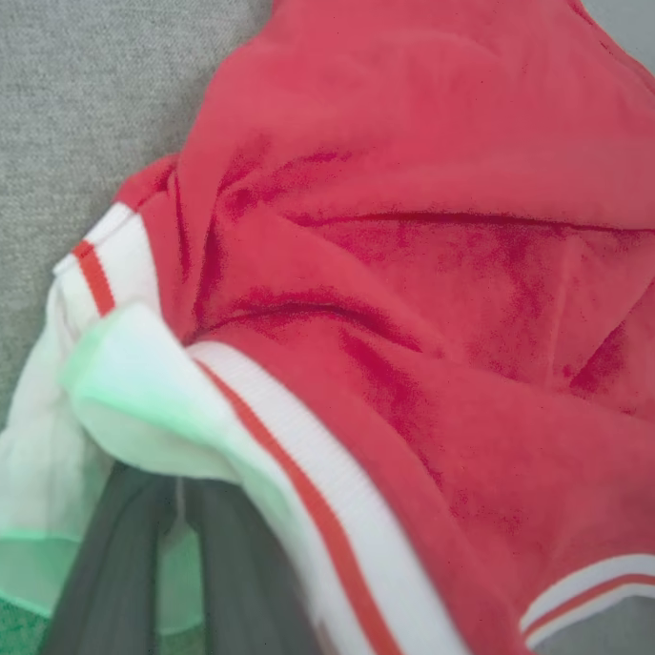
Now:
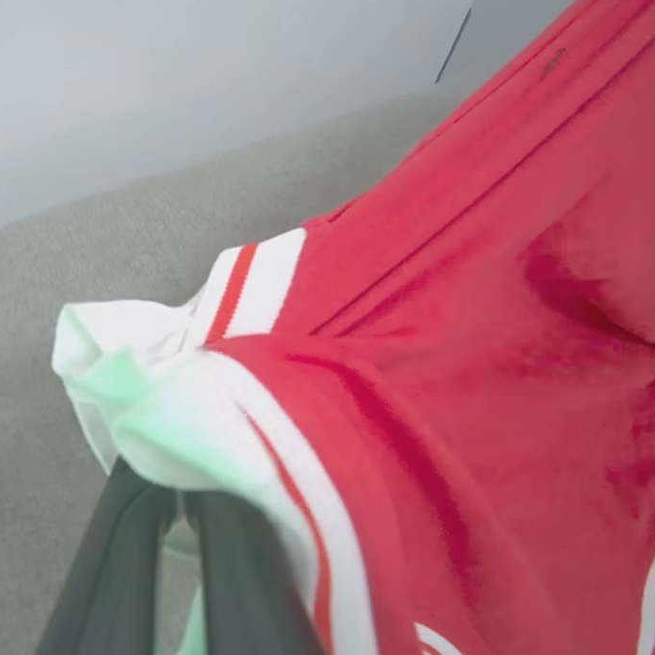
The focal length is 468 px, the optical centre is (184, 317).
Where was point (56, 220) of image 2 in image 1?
out of view
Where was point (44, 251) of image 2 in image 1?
out of view
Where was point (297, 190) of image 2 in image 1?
out of view
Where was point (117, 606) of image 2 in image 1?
on the gripper
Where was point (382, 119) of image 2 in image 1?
out of view
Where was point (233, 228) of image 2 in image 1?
out of view
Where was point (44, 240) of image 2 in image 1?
out of view
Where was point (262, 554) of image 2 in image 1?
on the gripper
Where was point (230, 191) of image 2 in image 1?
out of view
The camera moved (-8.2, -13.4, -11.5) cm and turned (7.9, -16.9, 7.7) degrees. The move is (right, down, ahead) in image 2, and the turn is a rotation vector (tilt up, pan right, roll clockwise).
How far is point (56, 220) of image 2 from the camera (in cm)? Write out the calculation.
Same point in image 1: out of view, so can't triangulate
Estimated depth ≈ 32.7 cm
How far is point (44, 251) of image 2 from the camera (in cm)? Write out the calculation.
Same point in image 1: out of view, so can't triangulate
Estimated depth ≈ 31.5 cm
